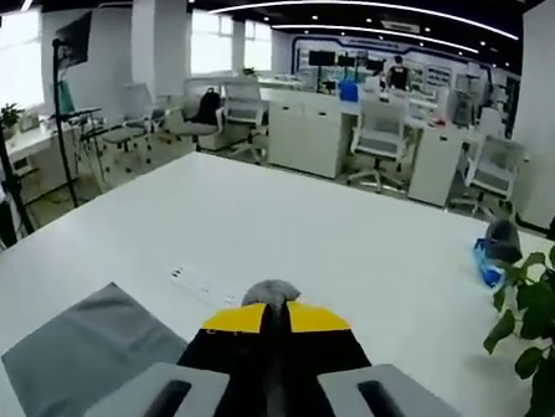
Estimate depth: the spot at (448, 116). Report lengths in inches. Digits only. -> 96.8
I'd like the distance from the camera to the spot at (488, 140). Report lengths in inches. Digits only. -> 68.3
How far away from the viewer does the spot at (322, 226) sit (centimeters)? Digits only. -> 69.0
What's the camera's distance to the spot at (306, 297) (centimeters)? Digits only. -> 48.4
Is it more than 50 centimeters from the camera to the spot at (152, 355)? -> no
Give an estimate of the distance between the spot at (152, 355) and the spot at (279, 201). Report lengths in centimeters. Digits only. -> 56.1
